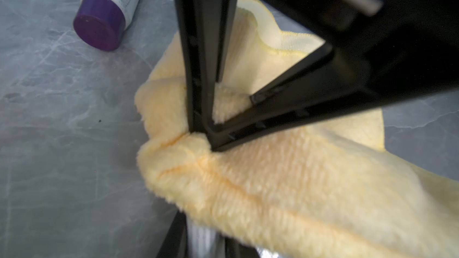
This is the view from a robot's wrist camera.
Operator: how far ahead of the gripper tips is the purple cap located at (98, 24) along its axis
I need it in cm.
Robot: It's 6.0 centimeters.
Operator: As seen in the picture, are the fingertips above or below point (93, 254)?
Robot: The fingertips appear above point (93, 254) in the picture.
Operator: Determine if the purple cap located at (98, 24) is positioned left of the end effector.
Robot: yep
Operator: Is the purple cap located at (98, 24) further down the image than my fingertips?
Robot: Nope.
